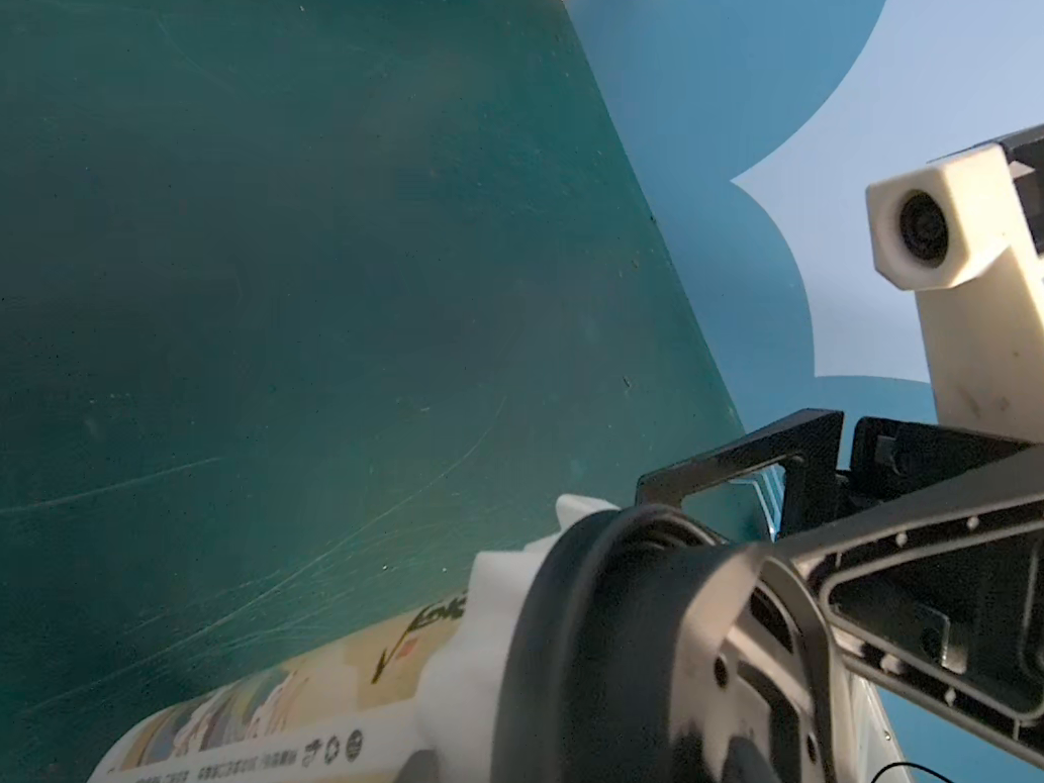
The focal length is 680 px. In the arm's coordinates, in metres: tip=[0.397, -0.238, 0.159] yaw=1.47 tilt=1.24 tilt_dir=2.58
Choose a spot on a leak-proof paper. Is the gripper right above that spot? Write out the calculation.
Leak-proof paper: at (491, 587)
Going straight down, the gripper lands at: (583, 737)
Error right in the image: about -0.009 m
Error up in the image: about 0.019 m
Image right, in the arm's axes = (cos(yaw), sin(yaw)) = (cos(1.47), sin(1.47)) = (0.101, 0.995)
Image up, in the arm's axes = (-sin(yaw), cos(yaw)) = (-0.995, 0.101)
Move = error right * image right + error up * image up = -0.009 * (0.101, 0.995) + 0.019 * (-0.995, 0.101) = (-0.020, -0.007) m
Target = tip + move = (0.397, -0.238) + (-0.020, -0.007) = (0.377, -0.245) m
Distance to move = sqrt((-0.020)^2 + (-0.007)^2) = 0.021 m
Lined up (within 0.02 m)? 0.021 >= 0.02, so no
